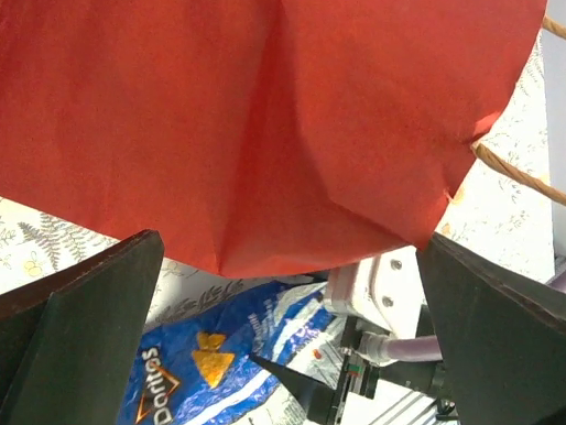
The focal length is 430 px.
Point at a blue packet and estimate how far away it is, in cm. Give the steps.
Pixel: (194, 383)
Edges: (198, 315), (240, 418)
Span in pixels = √((240 − 198)² + (418 − 315)²) = 111 px
Physical span ≈ 9.5 cm
Depth = focal length × physical span ÷ span in pixels = 430 × 9.5 ÷ 111 = 36.8 cm
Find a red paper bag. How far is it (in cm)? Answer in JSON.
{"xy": [326, 31], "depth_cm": 15.2}
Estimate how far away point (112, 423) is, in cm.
11.1
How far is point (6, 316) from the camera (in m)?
0.07
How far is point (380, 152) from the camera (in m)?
0.15
